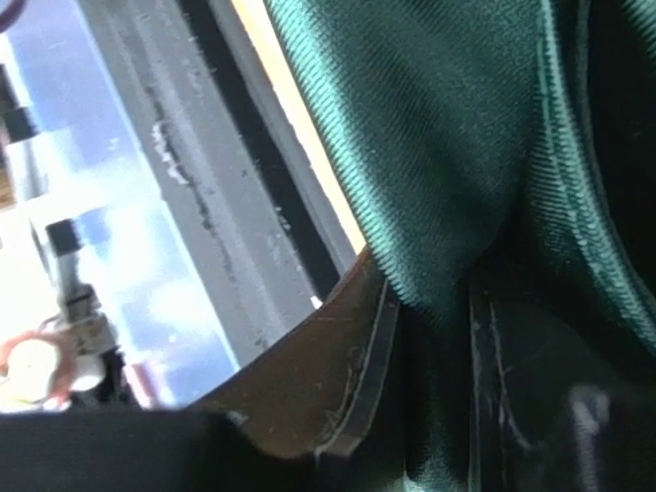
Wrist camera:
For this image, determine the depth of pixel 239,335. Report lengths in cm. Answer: About 33.9 cm
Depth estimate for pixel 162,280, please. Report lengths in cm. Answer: About 45.6 cm
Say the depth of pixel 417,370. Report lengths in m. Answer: About 0.115 m
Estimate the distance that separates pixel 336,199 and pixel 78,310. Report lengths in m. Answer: About 0.764 m
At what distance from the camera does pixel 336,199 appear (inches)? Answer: About 8.3 in
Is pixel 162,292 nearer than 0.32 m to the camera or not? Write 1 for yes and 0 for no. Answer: 0
